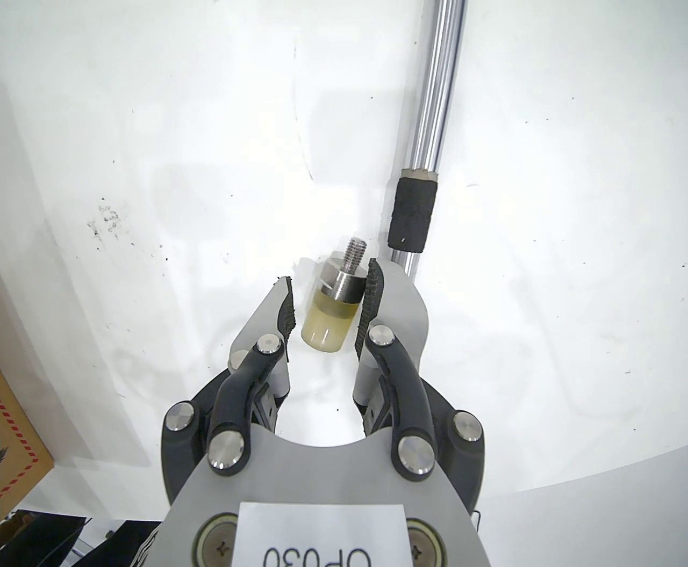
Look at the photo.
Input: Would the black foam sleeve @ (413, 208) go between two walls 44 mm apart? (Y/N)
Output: Y
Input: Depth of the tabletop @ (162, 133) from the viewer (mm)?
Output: 131 mm
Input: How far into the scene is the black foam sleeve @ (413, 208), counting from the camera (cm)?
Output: 11.6 cm
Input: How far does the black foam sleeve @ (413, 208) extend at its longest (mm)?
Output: 33 mm
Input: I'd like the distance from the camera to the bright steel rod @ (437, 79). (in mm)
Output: 105 mm
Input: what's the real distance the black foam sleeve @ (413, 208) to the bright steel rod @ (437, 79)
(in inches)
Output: 2.2 in
